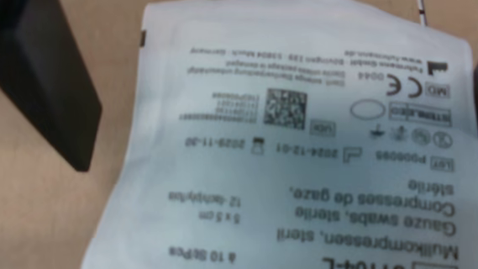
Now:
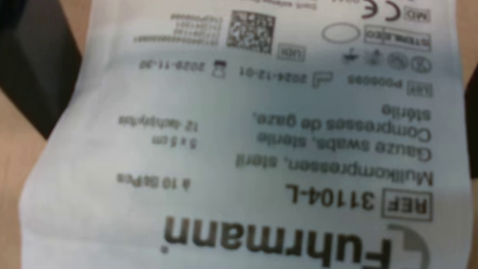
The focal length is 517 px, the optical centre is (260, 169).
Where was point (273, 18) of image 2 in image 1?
[305, 95]
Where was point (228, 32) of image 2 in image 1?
[265, 109]
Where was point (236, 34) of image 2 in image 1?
[272, 112]
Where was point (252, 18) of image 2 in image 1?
[286, 95]
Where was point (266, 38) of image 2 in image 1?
[299, 114]
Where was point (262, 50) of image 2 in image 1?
[296, 127]
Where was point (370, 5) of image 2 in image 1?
[394, 82]
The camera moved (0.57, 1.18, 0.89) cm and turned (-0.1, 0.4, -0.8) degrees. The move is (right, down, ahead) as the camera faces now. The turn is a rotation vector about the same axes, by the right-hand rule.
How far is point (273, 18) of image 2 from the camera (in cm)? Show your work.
Match in image 1: (305, 95)
Lens distortion: small
Corrected for the turn = (305, 95) rotated by (0.1, -0.4, 0.8) degrees = (302, 95)
Disparity in y = 95 - 18 = 77 px
Pixels from centre = 95 - 169 = -74 px
Depth = (focal length * move down - pixels from centre * move ahead) / disparity = (517 * 1.18 - (-74) * 0.89) / 77 = (610.06 - (-65.86)) / 77 = 675.92 / 77 = 8.8 cm
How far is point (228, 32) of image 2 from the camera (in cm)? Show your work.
Match in image 1: (265, 109)
Lens distortion: small
Corrected for the turn = (265, 109) rotated by (0.1, -0.4, 0.8) degrees = (262, 108)
Disparity in y = 108 - 32 = 76 px
Pixels from centre = 108 - 169 = -61 px
Depth = (focal length * move down - pixels from centre * move ahead) / disparity = (517 * 1.18 - (-61) * 0.89) / 76 = (610.06 - (-54.29)) / 76 = 664.35 / 76 = 8.7 cm
